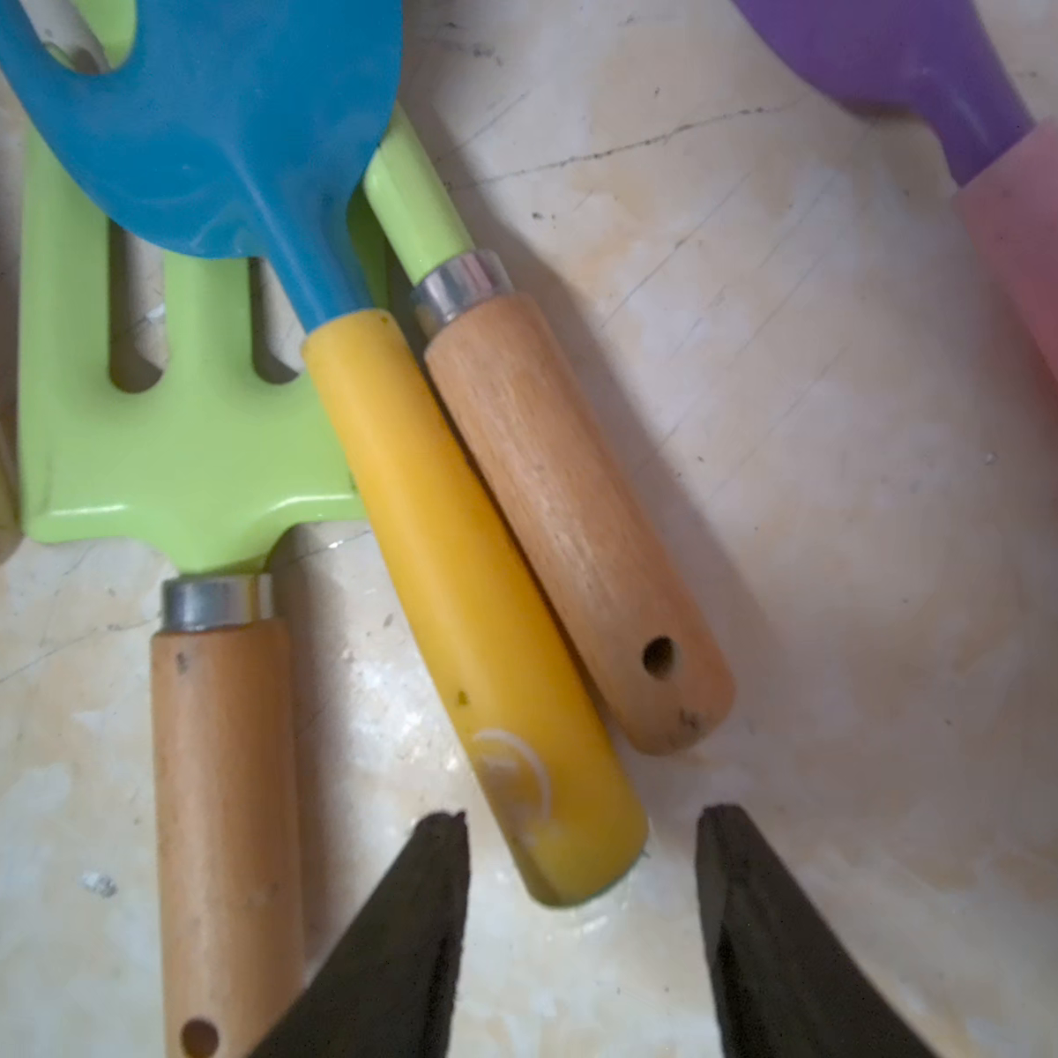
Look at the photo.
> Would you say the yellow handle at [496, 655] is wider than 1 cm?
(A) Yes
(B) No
(A) Yes
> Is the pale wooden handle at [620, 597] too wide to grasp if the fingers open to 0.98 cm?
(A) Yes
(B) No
(A) Yes
